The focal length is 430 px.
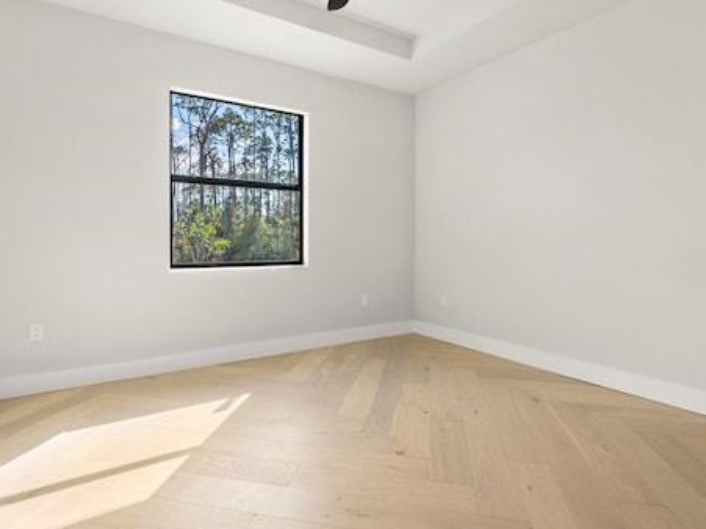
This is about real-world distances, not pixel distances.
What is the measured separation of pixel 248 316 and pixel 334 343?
865 millimetres

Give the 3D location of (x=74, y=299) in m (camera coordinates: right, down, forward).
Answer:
(-1.76, 0.22, 2.66)

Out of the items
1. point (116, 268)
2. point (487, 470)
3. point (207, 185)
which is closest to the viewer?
point (487, 470)

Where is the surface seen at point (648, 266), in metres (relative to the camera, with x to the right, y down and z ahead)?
(1.79, 0.01, 2.70)

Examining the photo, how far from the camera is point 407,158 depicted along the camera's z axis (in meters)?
4.35

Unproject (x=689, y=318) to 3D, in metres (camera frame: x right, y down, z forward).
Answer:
(1.90, 0.30, 2.54)

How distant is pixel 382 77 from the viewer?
3.86 m

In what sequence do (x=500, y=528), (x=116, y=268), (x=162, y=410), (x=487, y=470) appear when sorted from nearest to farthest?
(x=500, y=528), (x=487, y=470), (x=162, y=410), (x=116, y=268)

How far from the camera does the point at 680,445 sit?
2099mm

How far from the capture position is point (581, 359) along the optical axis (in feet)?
10.0

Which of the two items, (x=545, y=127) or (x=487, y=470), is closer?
(x=487, y=470)

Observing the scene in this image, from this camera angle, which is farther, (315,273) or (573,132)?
(315,273)

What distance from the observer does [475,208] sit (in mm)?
3814

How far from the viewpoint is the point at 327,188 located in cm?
382

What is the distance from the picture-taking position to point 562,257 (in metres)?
3.17

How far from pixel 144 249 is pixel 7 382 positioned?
3.56 feet

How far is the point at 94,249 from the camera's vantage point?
2.72 m

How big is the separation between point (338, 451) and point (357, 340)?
208 centimetres

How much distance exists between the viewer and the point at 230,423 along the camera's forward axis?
2.22m

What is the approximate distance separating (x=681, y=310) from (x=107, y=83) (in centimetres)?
378

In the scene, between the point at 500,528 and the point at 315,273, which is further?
the point at 315,273

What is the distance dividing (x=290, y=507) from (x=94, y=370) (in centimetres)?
188

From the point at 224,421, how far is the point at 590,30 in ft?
11.0
